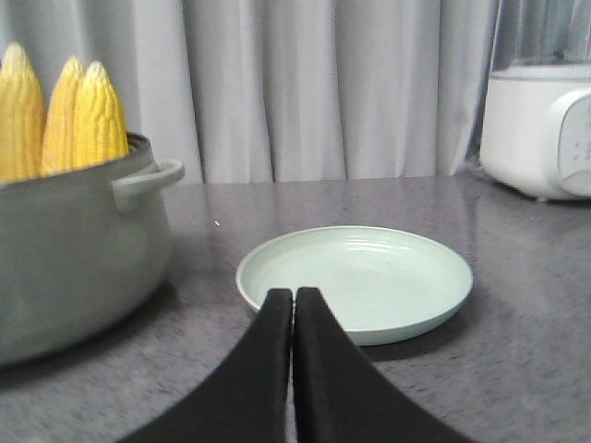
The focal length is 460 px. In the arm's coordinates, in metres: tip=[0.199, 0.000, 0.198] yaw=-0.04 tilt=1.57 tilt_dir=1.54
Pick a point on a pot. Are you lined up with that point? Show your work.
Pot: at (85, 242)
Going straight down, the gripper lands: below the image
Error right in the image ≈ -0.158 m
Error up in the image ≈ 0.200 m
Image right, in the arm's axes = (cos(yaw), sin(yaw)) = (cos(-0.04), sin(-0.04)) = (0.999, -0.040)
Image up, in the arm's axes = (-sin(yaw), cos(yaw)) = (0.040, 0.999)
Move = error right × image right + error up × image up = -0.158 × (0.999, -0.040) + 0.200 × (0.040, 0.999) = (-0.150, 0.206) m
New position = tip + move = (0.199, 0.000) + (-0.150, 0.206) = (0.049, 0.206) m
Distance to move = √((-0.150)² + 0.206²) = 0.255 m
Lined up (within 0.02 m)? 0.255 ≥ 0.02, so no
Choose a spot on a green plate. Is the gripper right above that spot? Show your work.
Green plate: at (391, 283)
Going straight down, the gripper lands: below the image
Error right in the image ≈ 0.069 m
Error up in the image ≈ 0.260 m
Image right, in the arm's axes = (cos(yaw), sin(yaw)) = (cos(-0.04), sin(-0.04)) = (0.999, -0.040)
Image up, in the arm's axes = (-sin(yaw), cos(yaw)) = (0.040, 0.999)
Move = error right × image right + error up × image up = 0.069 × (0.999, -0.040) + 0.260 × (0.040, 0.999) = (0.079, 0.257) m
New position = tip + move = (0.199, 0.000) + (0.079, 0.257) = (0.278, 0.257) m
Distance to move = √(0.079² + 0.257²) = 0.269 m
Lined up (within 0.02 m)? 0.269 ≥ 0.02, so no
